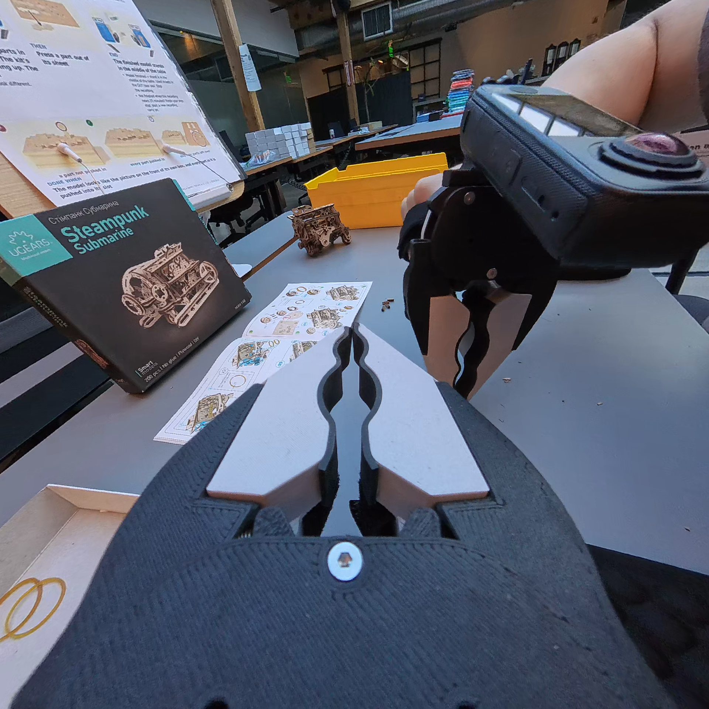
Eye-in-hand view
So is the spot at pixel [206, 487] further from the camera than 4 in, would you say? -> No.
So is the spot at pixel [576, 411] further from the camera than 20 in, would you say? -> No.
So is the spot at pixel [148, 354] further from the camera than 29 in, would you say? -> No.
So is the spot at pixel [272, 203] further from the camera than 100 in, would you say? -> Yes.
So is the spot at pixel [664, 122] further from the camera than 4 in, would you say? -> Yes.
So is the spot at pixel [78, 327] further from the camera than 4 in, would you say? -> Yes.
